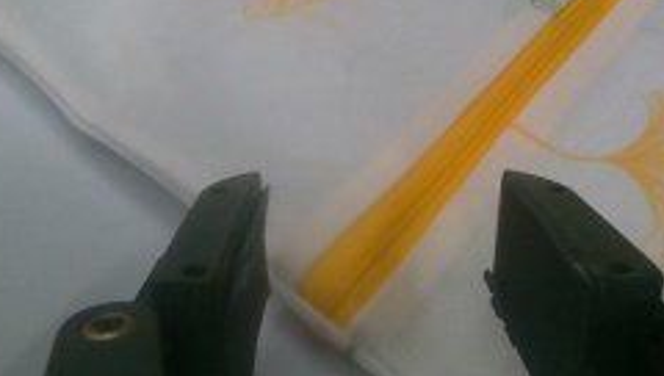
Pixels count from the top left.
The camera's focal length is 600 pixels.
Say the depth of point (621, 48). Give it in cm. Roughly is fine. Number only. 18
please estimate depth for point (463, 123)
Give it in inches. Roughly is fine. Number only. 6
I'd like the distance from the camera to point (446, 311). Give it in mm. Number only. 123
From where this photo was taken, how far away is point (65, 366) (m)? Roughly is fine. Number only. 0.06
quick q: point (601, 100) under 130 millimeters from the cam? no
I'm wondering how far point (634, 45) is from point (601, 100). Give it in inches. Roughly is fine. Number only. 1
